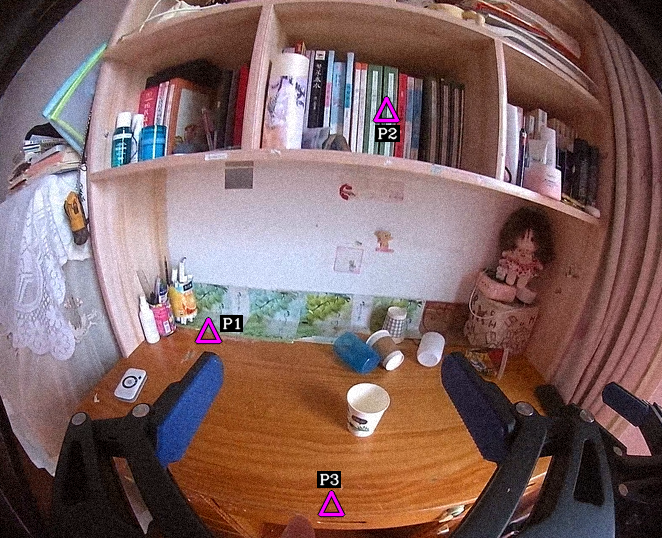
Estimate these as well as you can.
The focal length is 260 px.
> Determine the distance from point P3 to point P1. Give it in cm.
55.7 centimetres
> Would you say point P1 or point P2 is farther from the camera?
point P1
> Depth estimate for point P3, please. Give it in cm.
26.8 centimetres
